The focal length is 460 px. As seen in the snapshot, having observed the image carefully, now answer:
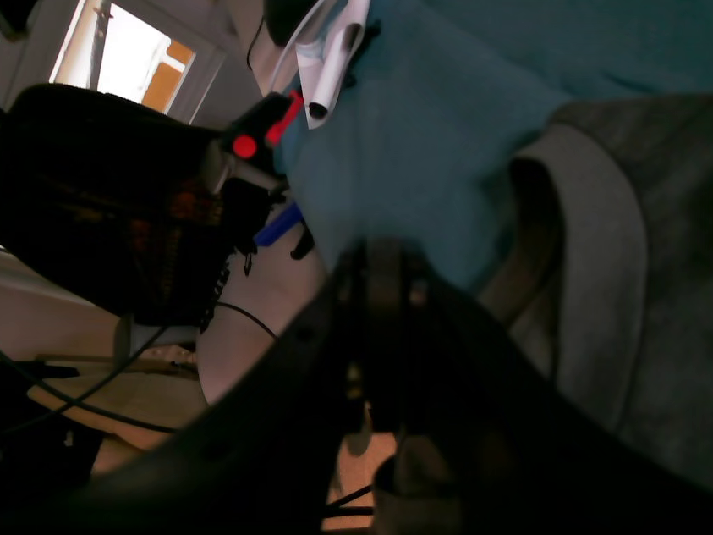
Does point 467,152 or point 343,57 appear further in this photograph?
point 343,57

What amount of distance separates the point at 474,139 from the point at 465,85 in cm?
4.5

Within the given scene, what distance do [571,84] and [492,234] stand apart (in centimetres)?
8.3

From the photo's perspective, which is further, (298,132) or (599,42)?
(298,132)

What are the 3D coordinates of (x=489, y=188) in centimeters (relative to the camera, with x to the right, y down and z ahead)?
(7.2, -4.3, 24.7)

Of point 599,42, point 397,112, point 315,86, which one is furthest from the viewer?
point 315,86

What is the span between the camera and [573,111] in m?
0.21

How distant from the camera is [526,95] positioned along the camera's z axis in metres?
0.24

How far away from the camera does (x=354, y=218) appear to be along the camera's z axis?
0.34 metres

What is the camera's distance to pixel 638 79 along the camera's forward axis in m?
0.20

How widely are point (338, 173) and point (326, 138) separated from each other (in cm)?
5.4

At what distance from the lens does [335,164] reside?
0.38 meters

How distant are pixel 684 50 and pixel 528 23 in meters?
0.10

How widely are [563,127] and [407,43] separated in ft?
0.64

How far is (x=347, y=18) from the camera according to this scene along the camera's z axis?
41.9 cm

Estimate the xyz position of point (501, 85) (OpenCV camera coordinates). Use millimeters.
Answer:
(83, -104, 261)

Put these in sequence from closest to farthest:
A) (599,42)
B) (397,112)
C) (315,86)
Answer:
(599,42), (397,112), (315,86)

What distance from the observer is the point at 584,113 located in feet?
0.66

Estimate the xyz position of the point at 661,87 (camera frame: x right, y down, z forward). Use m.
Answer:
(0.128, -0.076, 0.186)

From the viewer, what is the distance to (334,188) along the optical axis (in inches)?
14.63

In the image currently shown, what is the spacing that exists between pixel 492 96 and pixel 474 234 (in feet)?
0.28

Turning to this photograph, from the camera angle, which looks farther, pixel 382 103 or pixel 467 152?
pixel 382 103

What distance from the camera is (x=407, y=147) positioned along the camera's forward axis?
0.31m
